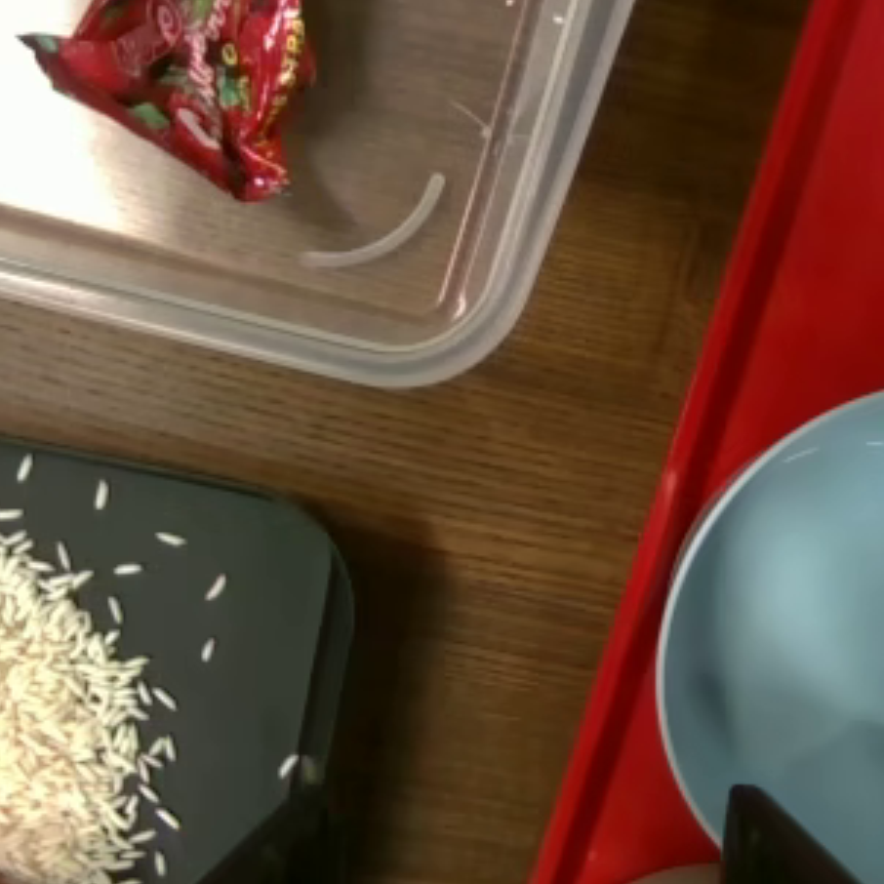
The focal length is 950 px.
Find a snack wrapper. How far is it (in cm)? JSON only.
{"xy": [182, 57], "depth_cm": 18.2}
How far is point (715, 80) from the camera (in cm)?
22.6
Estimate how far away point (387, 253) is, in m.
0.22
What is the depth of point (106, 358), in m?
0.22
